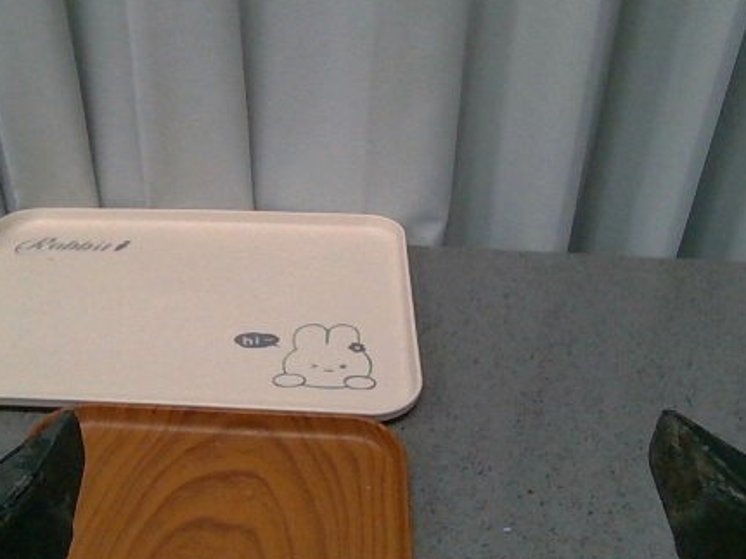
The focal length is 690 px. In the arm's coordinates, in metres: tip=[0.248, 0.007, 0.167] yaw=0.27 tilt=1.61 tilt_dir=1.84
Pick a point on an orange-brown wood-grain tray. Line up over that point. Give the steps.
Orange-brown wood-grain tray: at (239, 551)
Going straight down, the gripper lands: below the image
Error right in the image ≈ -0.043 m
Error up in the image ≈ 0.163 m
Image right, in the arm's axes = (cos(yaw), sin(yaw)) = (cos(0.27), sin(0.27)) = (0.964, 0.267)
Image up, in the arm's axes = (-sin(yaw), cos(yaw)) = (-0.267, 0.964)
Move = error right × image right + error up × image up = -0.043 × (0.964, 0.267) + 0.163 × (-0.267, 0.964) = (-0.085, 0.146) m
Goal = tip + move = (0.248, 0.007) + (-0.085, 0.146) = (0.163, 0.153) m
Distance to move = √((-0.085)² + 0.146²) = 0.169 m
Lined up to begin with (within 0.02 m)? 0.169 ≥ 0.02, so no
